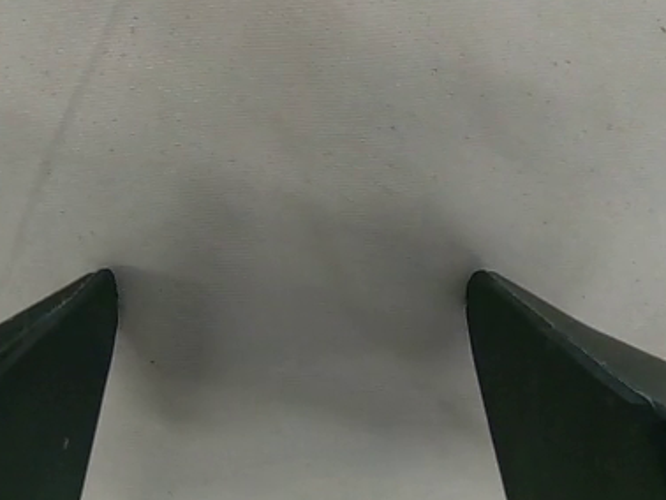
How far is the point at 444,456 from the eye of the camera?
164mm

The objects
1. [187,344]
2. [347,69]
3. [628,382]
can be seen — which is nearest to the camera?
[628,382]

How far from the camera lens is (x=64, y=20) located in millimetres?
121

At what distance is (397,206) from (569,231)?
0.037 metres

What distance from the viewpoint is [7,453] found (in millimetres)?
93

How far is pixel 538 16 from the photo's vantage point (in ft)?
0.418

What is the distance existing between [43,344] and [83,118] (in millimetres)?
46

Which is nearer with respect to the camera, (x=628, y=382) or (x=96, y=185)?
(x=628, y=382)

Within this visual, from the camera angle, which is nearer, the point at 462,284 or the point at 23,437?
the point at 23,437

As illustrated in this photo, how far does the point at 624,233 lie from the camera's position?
147 mm

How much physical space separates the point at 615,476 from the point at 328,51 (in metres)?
0.083

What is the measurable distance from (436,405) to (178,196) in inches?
2.88

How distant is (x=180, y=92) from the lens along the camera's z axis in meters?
0.127

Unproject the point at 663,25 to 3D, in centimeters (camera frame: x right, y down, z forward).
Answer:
(6.2, -4.2, 13.0)

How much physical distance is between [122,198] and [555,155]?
86mm

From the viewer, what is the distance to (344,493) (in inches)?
6.59

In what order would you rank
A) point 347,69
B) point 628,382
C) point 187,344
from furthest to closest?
1. point 187,344
2. point 347,69
3. point 628,382

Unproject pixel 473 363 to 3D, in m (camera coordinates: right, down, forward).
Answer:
(0.031, 0.025, 0.158)

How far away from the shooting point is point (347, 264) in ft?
0.466

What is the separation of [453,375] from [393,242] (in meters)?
0.035

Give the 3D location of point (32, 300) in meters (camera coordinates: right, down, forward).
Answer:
(-0.064, 0.011, 0.144)

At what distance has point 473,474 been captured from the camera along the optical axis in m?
0.168
